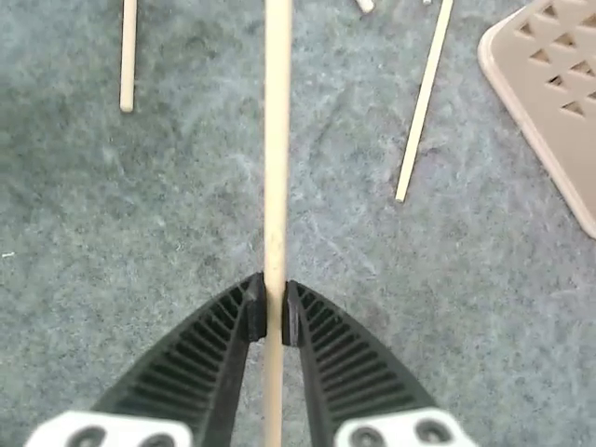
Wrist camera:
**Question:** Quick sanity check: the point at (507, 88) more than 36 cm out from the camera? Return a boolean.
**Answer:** False

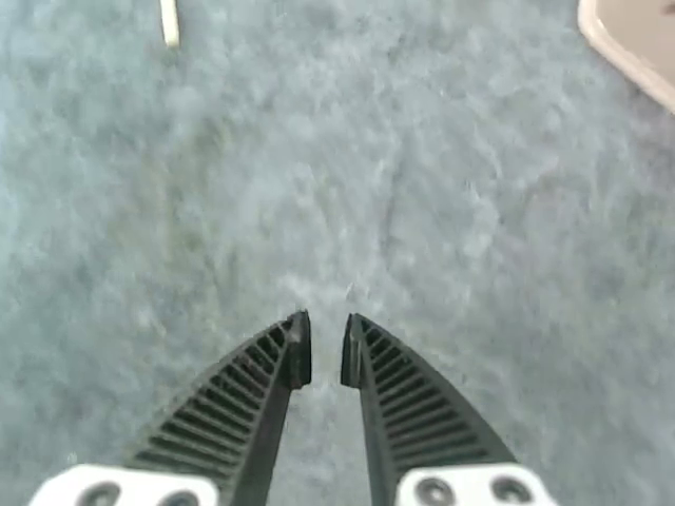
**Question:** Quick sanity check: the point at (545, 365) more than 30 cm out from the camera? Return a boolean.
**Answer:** False

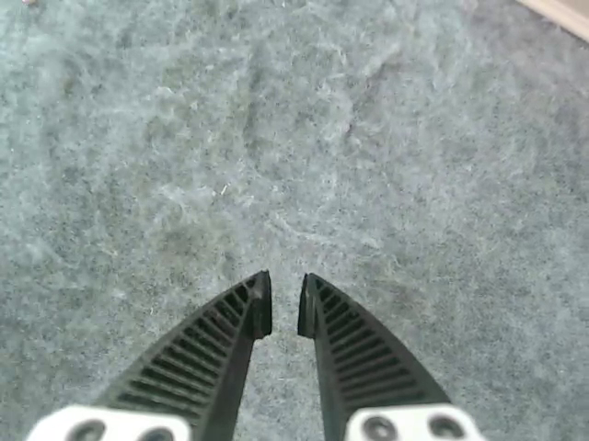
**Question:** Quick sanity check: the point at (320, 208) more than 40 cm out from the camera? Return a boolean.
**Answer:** False

